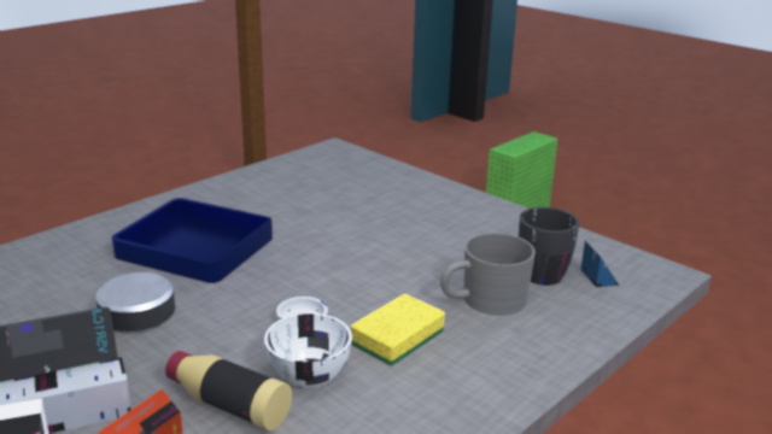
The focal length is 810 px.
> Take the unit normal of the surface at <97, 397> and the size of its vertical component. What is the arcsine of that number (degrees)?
approximately 0°
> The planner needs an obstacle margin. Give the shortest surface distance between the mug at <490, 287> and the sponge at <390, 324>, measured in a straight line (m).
approximately 0.032 meters
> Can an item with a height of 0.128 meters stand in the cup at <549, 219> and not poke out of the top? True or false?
false
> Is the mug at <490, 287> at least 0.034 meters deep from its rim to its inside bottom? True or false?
true
